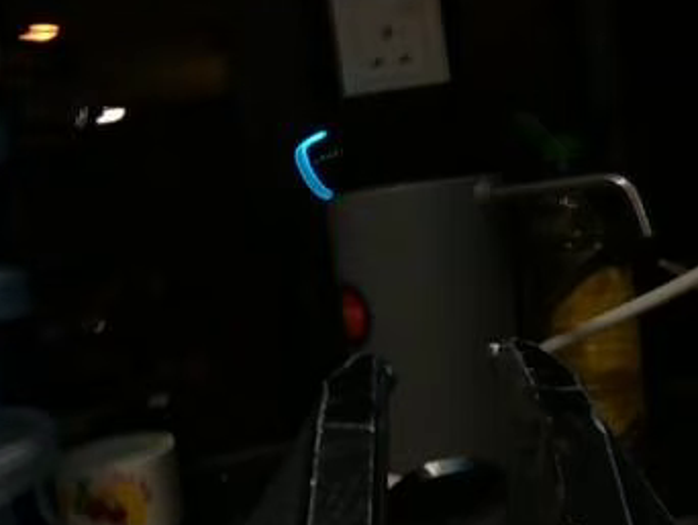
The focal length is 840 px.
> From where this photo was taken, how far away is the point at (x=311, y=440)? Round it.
I'd estimate 9 cm.
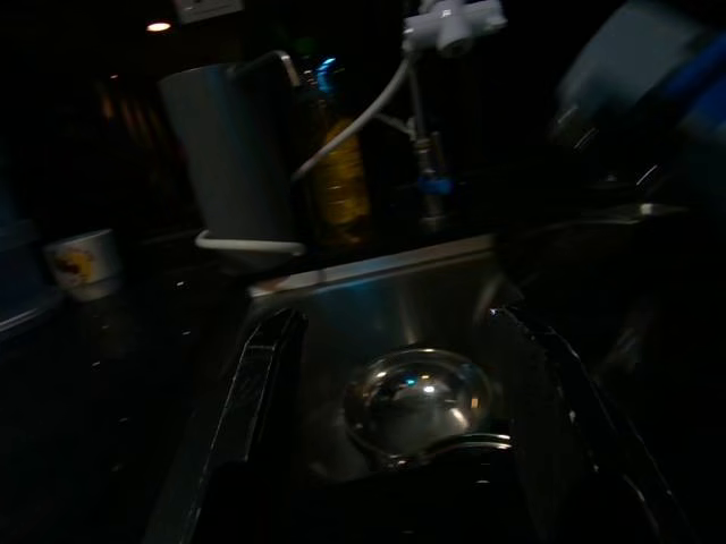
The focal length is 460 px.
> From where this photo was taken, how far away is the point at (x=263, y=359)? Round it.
I'd estimate 8 cm.
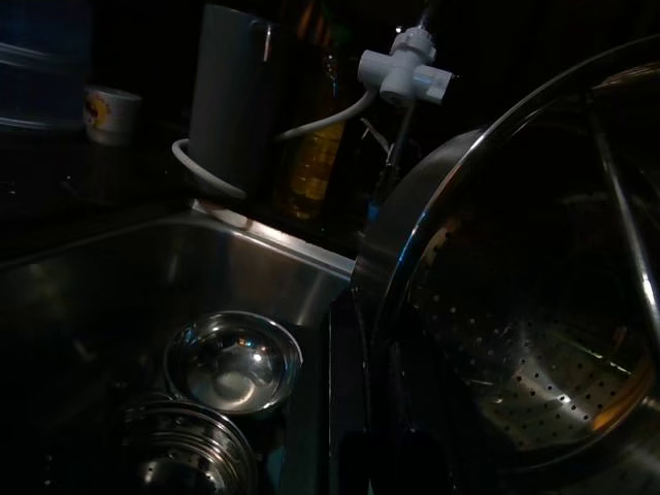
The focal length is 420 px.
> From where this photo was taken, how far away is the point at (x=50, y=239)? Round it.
I'd estimate 40 cm.
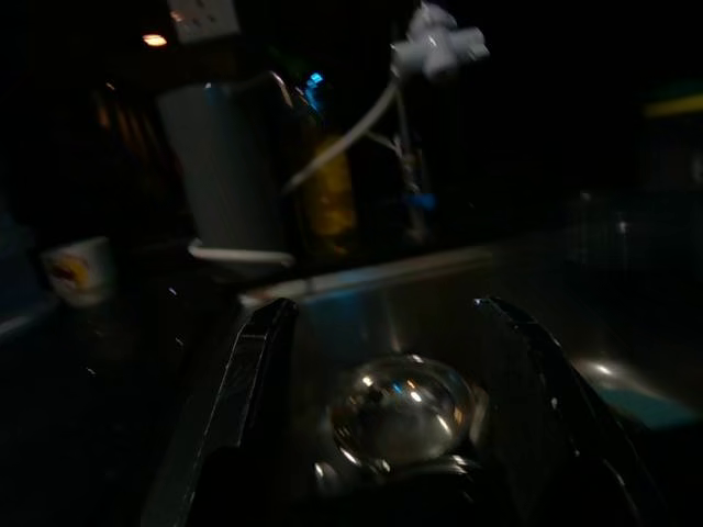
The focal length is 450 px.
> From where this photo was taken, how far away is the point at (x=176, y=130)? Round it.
I'd estimate 51 cm.
